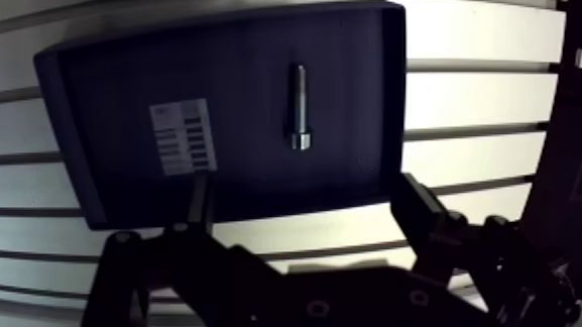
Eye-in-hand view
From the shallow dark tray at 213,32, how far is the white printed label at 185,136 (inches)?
2.7
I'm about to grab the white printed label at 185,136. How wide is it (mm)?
36
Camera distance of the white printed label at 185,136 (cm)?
24.4
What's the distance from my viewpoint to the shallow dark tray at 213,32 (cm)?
21.6
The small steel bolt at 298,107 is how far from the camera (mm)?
226
